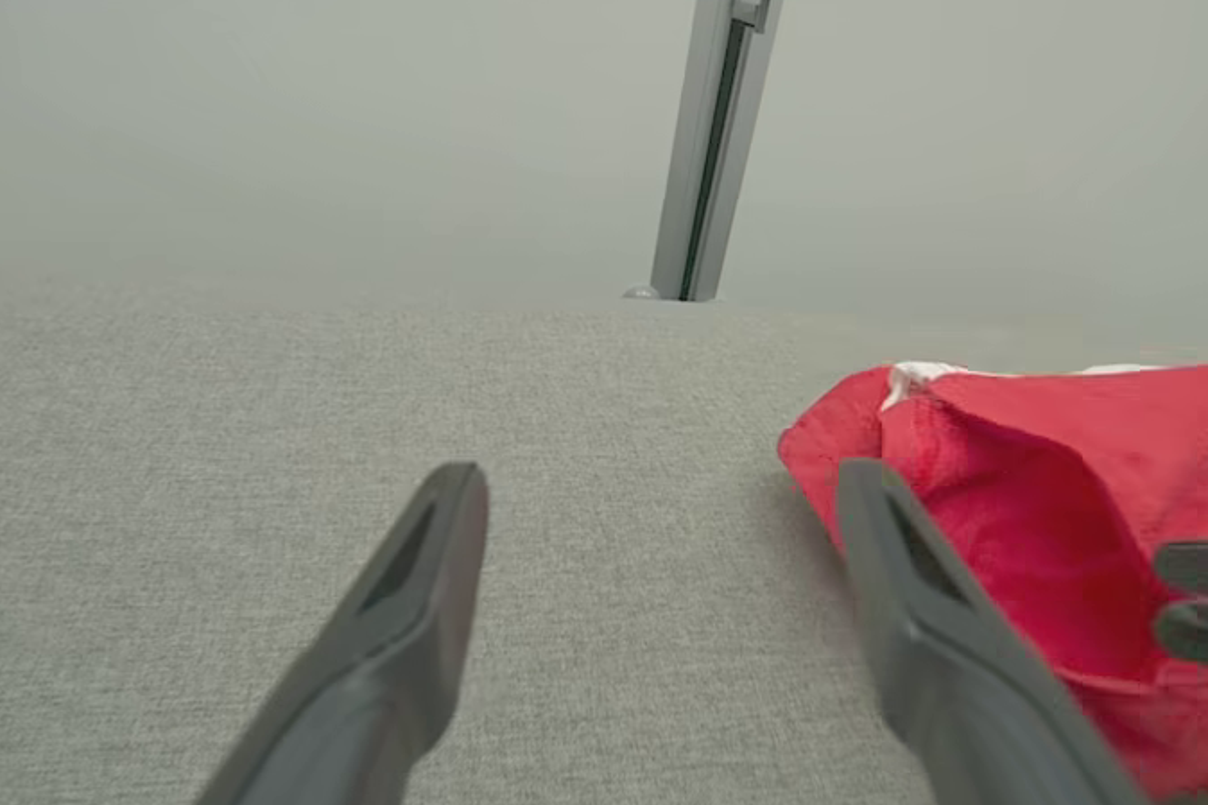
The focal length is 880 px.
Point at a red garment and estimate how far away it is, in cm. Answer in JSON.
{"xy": [1067, 468], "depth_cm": 24.2}
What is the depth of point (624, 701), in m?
0.227
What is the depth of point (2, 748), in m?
0.190
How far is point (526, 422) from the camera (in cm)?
33.1
